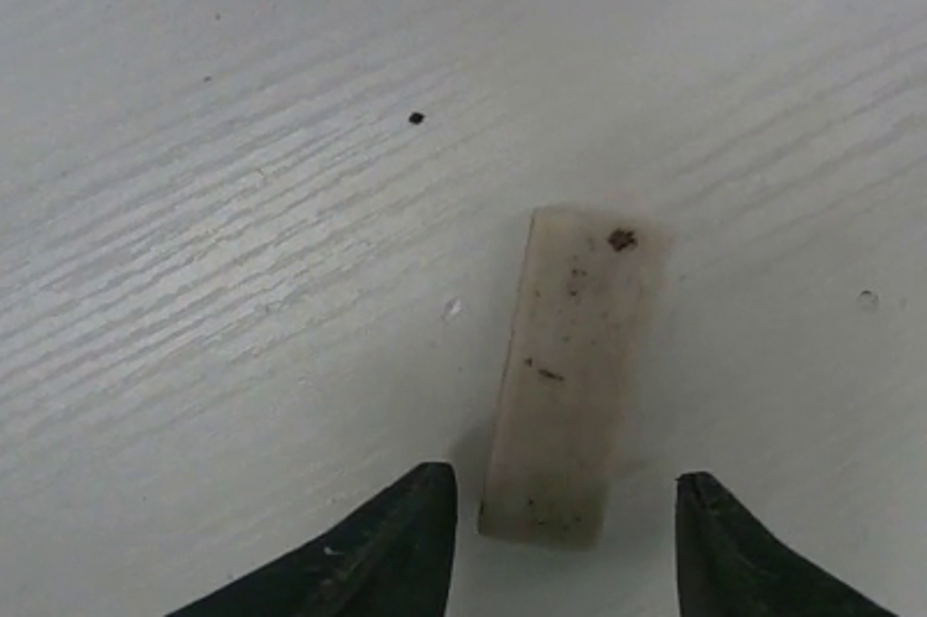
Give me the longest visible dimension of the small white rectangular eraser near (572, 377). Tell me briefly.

I'd say 5.6 cm.

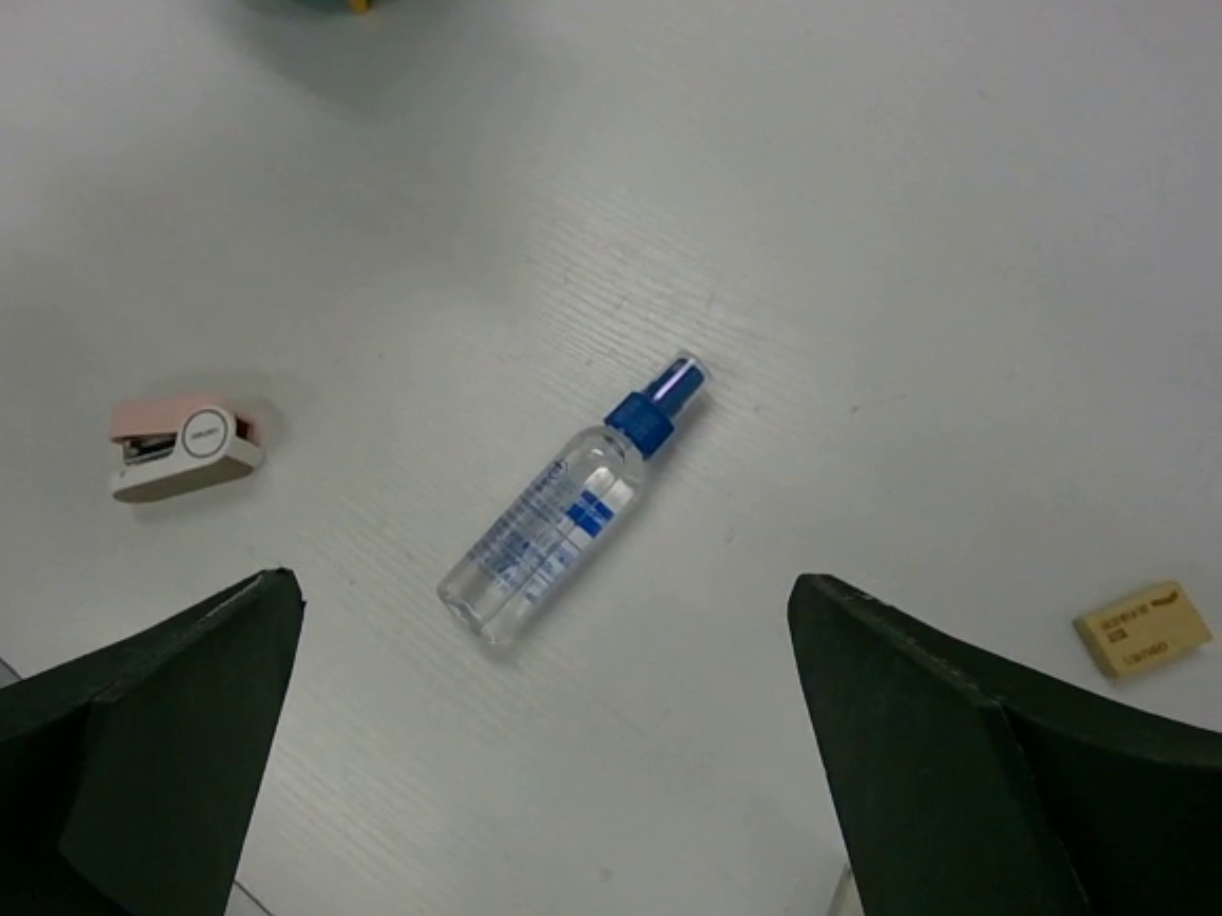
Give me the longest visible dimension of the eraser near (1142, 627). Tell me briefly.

I'd say 3.6 cm.

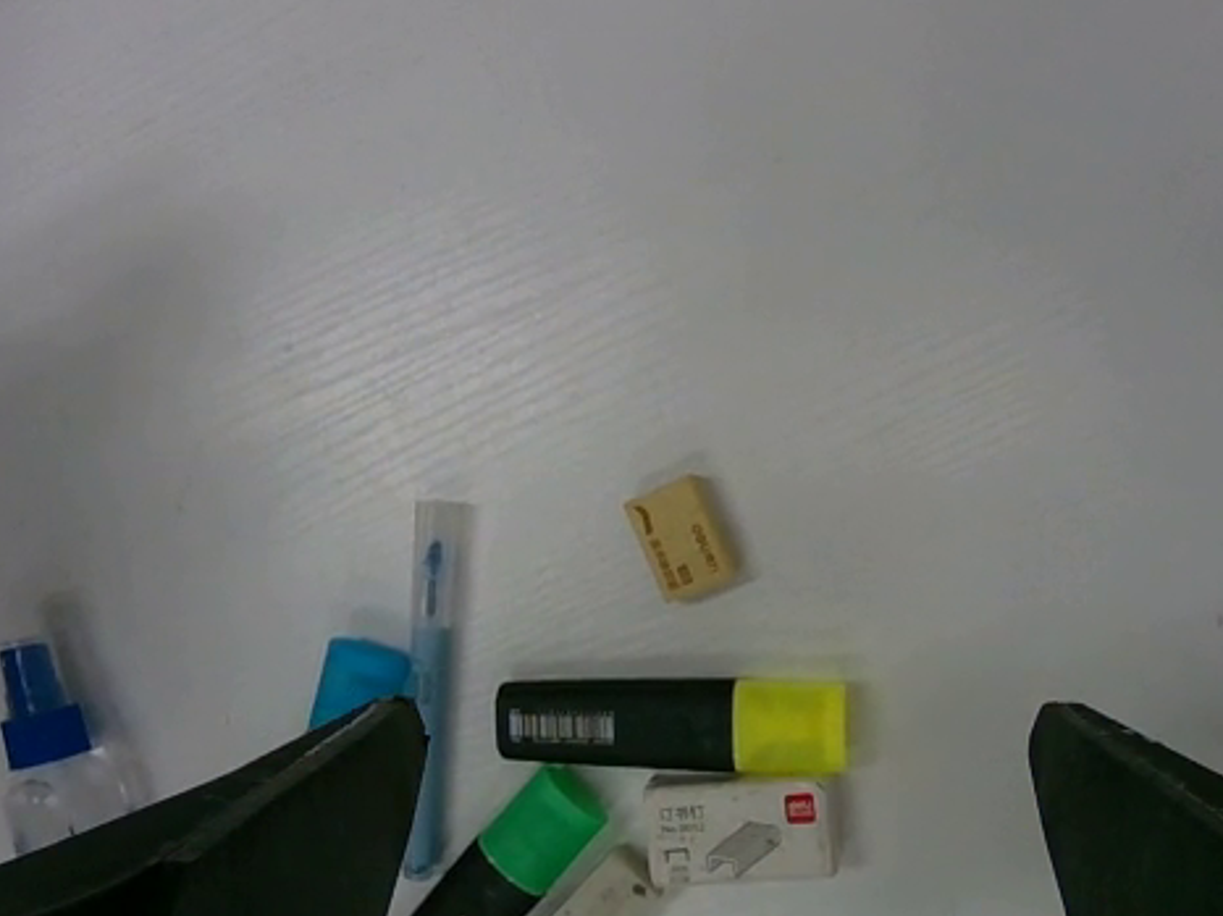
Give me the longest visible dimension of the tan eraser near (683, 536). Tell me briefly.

I'd say 3.4 cm.

